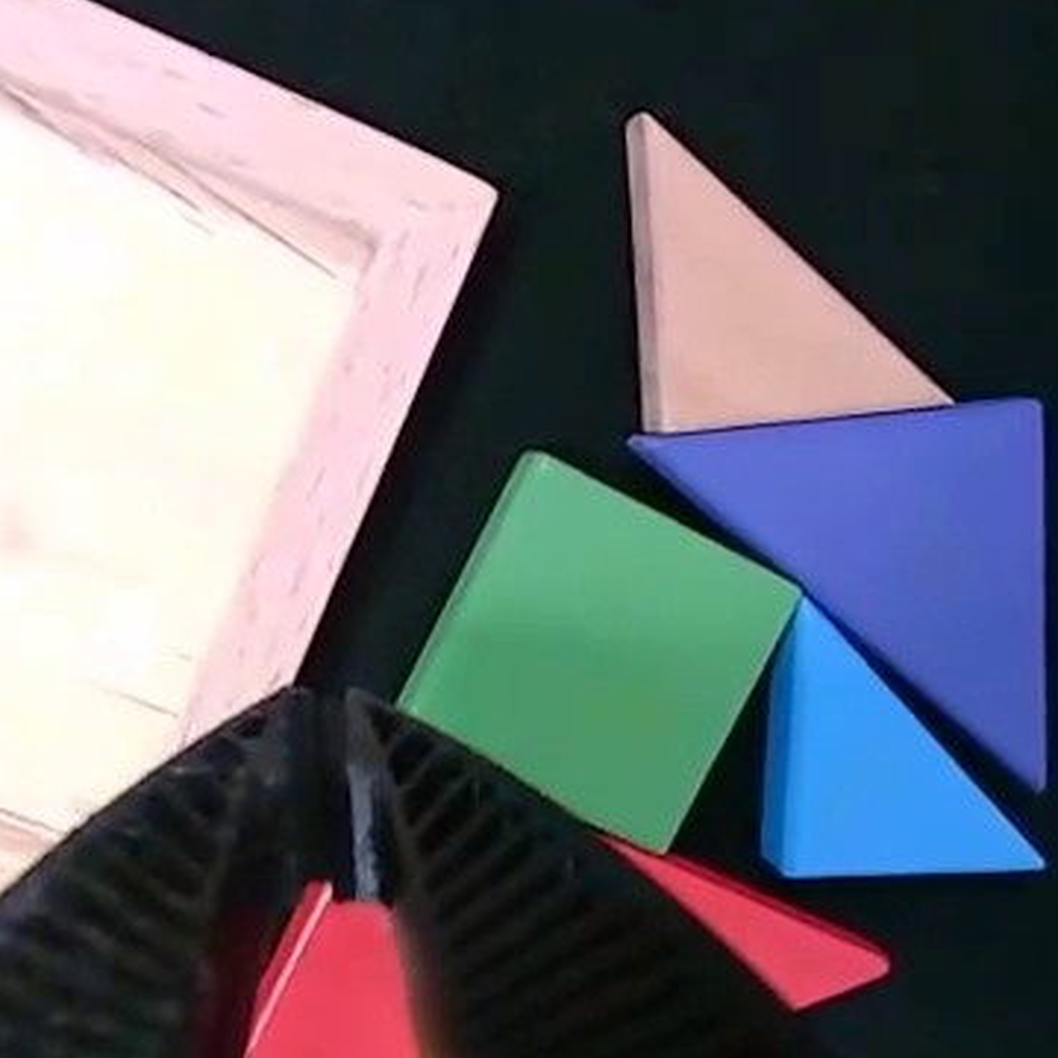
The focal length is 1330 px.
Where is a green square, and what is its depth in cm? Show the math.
Position in the image: (598, 648)
Opposite edges: (459, 582), (733, 724)
Span in the image = √((733 − 459)² + (724 − 582)²) = 309 px
True span ≈ 3.7 cm
Distance from the camera = focal length × true span / span in the image = 1330 × 3.7 / 309 = 15.9 cm
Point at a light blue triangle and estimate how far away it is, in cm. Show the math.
Position in the image: (865, 794)
Opposite edges: (773, 866), (925, 731)
Span in the image = √((925 − 773)² + (866 − 731)²) = 203 px
True span ≈ 2.5 cm
Distance from the camera = focal length × true span / span in the image = 1330 × 2.5 / 203 = 16.4 cm
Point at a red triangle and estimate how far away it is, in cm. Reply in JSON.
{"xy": [806, 956], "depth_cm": 16.5}
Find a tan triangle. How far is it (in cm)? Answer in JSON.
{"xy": [747, 336], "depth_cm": 15.7}
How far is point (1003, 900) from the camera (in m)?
0.17
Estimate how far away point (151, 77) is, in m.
0.14
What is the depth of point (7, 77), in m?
0.14
